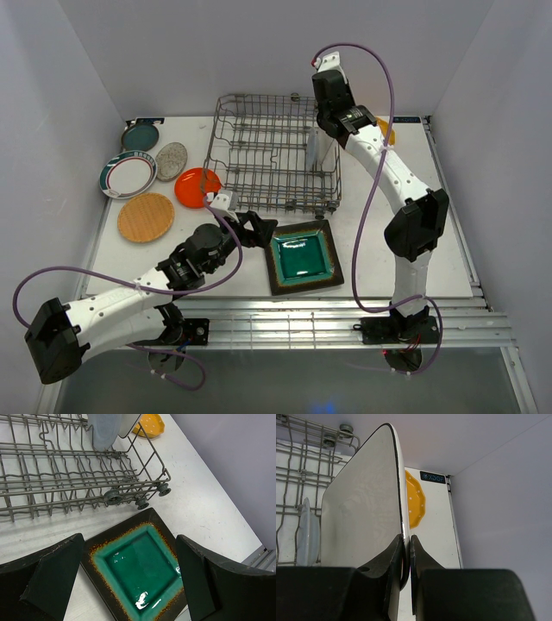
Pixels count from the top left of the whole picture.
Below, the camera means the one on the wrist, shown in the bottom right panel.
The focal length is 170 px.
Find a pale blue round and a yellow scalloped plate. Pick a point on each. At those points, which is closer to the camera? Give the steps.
Pale blue round: at (307, 532), depth ≈ 23.9 cm
Yellow scalloped plate: at (415, 502), depth ≈ 51.5 cm
Compare the depths: 23.9 < 51.5
Answer: pale blue round
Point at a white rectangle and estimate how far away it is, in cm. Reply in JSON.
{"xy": [362, 513], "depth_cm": 20.1}
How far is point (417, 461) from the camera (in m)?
0.526
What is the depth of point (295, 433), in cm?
35.9
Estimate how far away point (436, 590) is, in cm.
3.2
